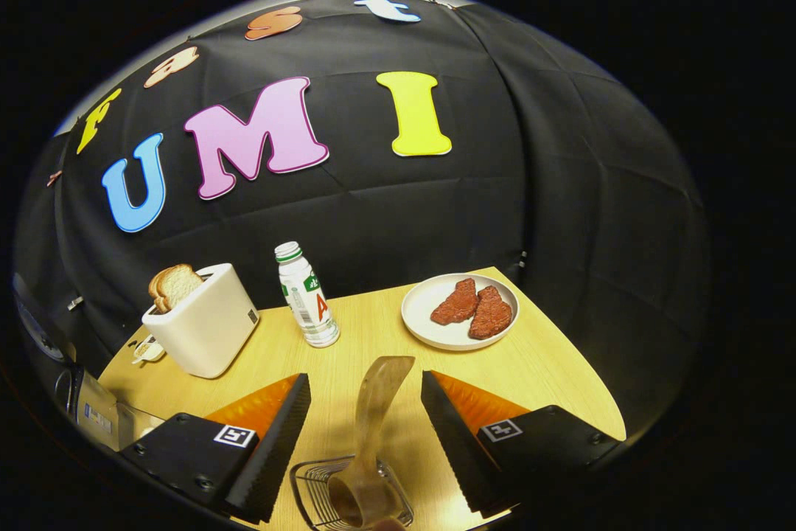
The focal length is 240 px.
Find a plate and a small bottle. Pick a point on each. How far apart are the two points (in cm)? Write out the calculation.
Plate: at (421, 324), depth ≈ 37.5 cm
Small bottle: at (306, 299), depth ≈ 34.5 cm
Offset in the image plane ≈ 18.6 cm
Depth offset = 37.5 − 34.5 = 3.0 cm
Distance = √(offset in the image plane² + depth offset²) = √(18.6² + 3.0²) = 18.8 cm
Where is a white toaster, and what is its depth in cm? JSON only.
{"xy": [206, 324], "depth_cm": 33.7}
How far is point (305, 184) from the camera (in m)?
0.529
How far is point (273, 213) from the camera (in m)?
0.550
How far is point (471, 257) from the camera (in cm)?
66.3
